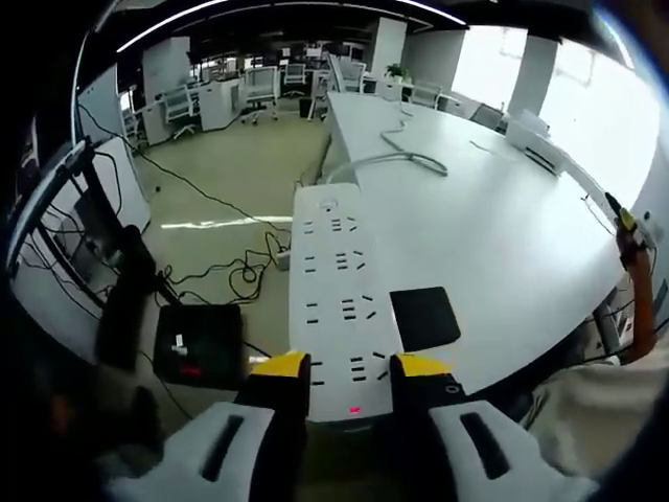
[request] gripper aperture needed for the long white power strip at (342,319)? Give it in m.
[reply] approximately 0.070 m
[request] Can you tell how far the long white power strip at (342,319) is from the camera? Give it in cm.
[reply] approximately 14.0 cm
